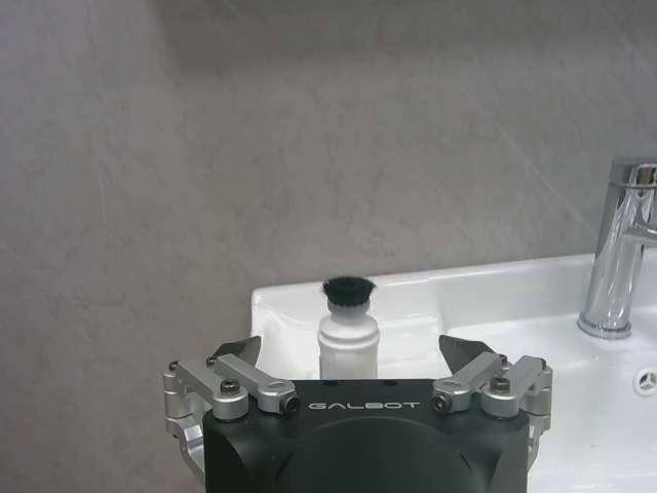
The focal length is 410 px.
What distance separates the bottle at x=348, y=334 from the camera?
24.2 cm

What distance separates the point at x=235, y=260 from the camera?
46.8 cm

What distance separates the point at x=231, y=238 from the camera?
46.1 cm

